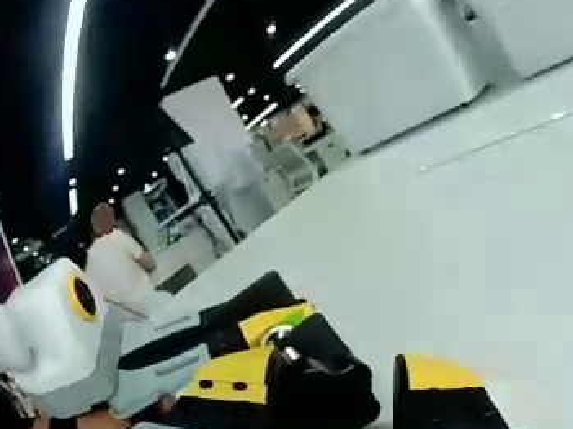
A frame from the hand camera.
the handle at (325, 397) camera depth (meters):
0.103
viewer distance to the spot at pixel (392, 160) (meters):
0.557
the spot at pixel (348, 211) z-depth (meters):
0.453
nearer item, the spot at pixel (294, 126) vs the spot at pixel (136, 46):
spot at pixel (136, 46)
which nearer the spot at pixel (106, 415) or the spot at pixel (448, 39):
spot at pixel (106, 415)
